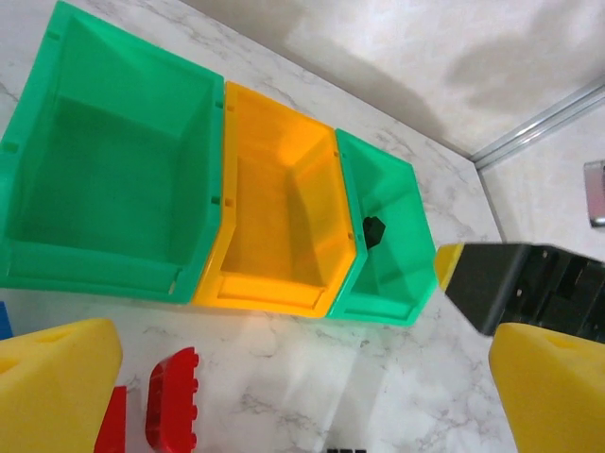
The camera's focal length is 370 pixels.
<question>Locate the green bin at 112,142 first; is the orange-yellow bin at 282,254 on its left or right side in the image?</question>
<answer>right</answer>
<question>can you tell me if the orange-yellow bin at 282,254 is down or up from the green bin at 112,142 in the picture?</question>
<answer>down</answer>
